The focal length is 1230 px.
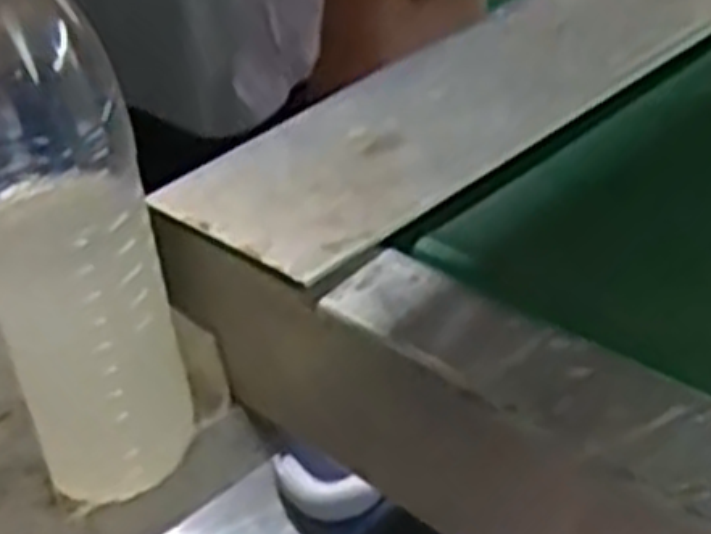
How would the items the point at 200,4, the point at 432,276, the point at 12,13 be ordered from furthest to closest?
the point at 200,4
the point at 432,276
the point at 12,13

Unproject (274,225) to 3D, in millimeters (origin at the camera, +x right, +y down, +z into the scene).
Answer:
(-29, -15, 440)

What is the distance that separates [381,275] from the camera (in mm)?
416

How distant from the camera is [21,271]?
39.8cm

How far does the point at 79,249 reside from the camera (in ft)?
1.286

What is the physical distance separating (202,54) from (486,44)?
0.712 m

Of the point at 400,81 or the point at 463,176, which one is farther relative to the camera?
the point at 400,81

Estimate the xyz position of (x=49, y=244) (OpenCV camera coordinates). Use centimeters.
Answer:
(-10.1, -0.7, 40.0)

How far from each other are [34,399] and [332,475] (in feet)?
1.390

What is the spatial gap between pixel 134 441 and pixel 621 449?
0.185 meters

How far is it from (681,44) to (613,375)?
20.4cm

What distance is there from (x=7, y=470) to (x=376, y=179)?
0.169 meters

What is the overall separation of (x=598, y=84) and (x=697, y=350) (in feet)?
0.530

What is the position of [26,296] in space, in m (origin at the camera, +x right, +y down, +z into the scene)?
(-0.106, 0.010, 0.392)

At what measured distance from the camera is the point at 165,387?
17.47 inches

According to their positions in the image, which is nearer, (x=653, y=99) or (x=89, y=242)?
(x=89, y=242)

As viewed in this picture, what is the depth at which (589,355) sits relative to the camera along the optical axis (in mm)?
376

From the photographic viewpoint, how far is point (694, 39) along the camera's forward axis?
522 mm

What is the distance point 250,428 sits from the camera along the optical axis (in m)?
0.507

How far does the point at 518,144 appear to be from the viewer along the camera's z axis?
47.3 cm

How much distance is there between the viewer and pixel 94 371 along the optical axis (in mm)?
422

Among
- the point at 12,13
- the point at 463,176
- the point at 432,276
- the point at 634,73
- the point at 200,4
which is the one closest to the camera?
the point at 12,13

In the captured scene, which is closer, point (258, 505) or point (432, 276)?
point (432, 276)
